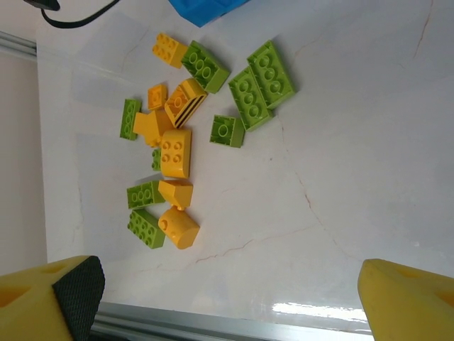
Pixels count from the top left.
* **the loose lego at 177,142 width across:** 3.7 cm.
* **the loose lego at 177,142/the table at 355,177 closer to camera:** The table.
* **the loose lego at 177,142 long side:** 6.2 cm.
